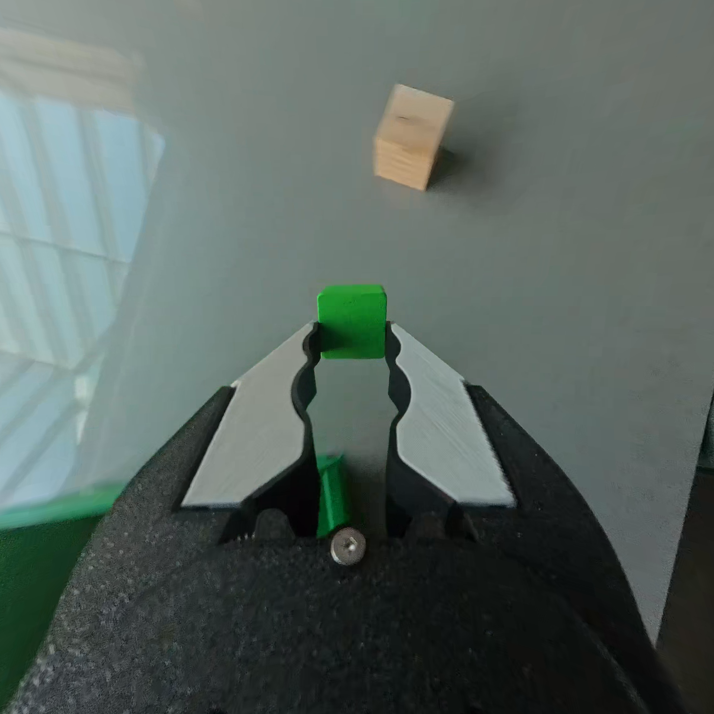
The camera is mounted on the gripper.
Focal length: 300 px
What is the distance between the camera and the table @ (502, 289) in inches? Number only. 11.4
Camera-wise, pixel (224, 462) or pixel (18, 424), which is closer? pixel (224, 462)
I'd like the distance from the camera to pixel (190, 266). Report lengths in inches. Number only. 12.3
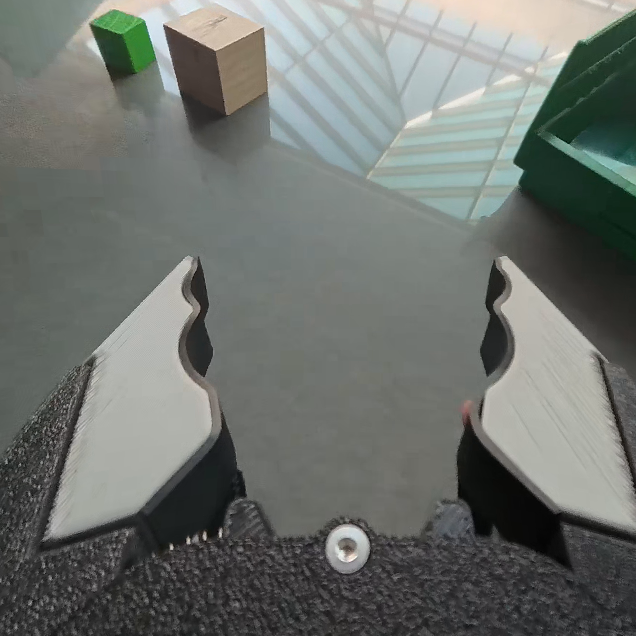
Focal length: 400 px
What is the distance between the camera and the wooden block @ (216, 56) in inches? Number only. 10.6
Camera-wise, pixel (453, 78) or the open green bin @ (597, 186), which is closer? open green bin @ (597, 186)
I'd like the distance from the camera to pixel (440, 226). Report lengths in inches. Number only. 10.5
